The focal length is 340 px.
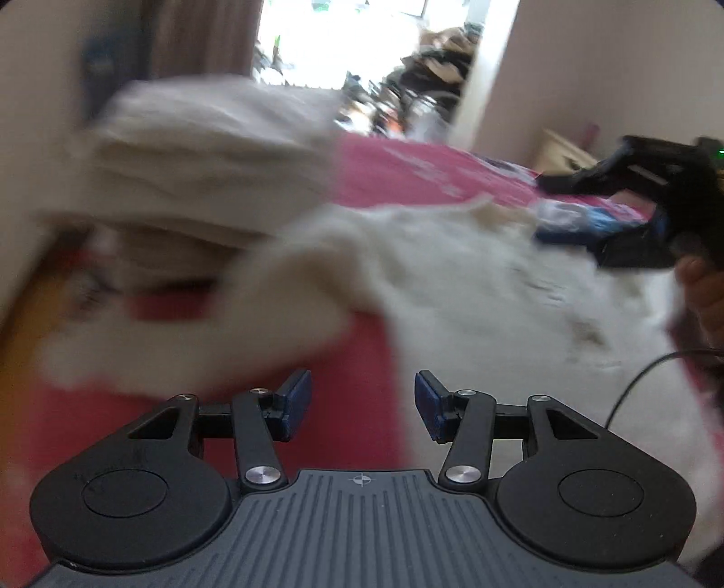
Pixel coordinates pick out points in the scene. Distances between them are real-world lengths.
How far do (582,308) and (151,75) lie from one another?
1617 millimetres

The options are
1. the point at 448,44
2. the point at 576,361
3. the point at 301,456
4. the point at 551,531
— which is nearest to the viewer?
the point at 551,531

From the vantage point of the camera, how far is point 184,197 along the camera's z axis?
0.198 metres

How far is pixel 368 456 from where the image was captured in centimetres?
21.0

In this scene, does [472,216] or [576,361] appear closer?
[576,361]

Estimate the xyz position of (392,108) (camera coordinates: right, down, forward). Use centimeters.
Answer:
(19.0, -127.1, 204.4)

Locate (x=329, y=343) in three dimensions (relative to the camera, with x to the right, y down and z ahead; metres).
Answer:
(-0.028, 0.038, 0.272)

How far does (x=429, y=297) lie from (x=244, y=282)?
0.178 meters

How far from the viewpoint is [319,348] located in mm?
265

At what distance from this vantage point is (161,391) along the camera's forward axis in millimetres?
207

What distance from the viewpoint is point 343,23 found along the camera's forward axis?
228.4 centimetres

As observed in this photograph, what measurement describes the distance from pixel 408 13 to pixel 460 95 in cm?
144.4

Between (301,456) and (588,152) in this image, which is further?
(588,152)

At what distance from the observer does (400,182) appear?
545 mm

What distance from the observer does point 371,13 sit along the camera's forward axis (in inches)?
88.27

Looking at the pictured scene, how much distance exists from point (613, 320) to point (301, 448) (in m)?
0.428

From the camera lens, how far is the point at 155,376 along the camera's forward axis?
21.4 centimetres

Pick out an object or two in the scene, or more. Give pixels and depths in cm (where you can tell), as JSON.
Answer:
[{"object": "pink bedspread", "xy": [407, 172], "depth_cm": 58.1}, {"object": "doorway", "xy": [362, 45], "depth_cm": 246.2}, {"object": "cable", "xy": [647, 368]}, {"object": "cream sweater", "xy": [475, 290], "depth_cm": 35.8}]
